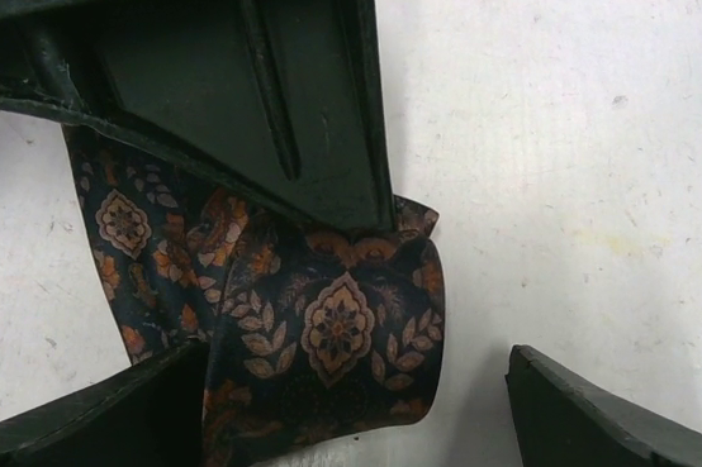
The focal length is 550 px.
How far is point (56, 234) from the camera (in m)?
0.169
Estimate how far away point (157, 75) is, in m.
0.108
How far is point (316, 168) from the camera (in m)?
0.129
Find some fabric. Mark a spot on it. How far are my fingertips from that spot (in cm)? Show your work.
Where the fingertips would meet: pixel (357, 355), depth: about 14.9 cm
Fabric: pixel (313, 304), depth: about 12.2 cm
Forward = object depth - fingertip depth = 12.2 - 14.9 = -2.7 cm
Right of the fingertips: about -0.9 cm
Down from the fingertips: about -1.4 cm
Straight-line distance = sqrt(forward^2 + right^2 + down^2) = sqrt((-2.7)^2 + (-0.9)^2 + (-1.4)^2) = 3.2 cm
